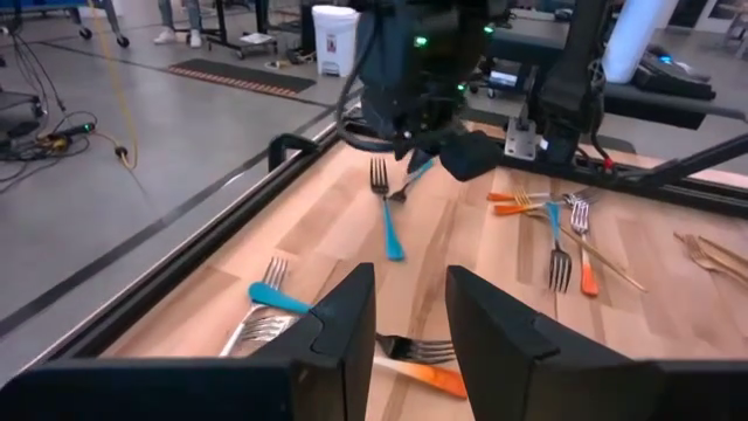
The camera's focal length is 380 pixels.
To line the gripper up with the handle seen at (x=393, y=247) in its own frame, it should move 0.007 metres right and 0.130 metres down.
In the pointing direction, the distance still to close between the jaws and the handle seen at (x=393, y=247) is 0.302 metres.
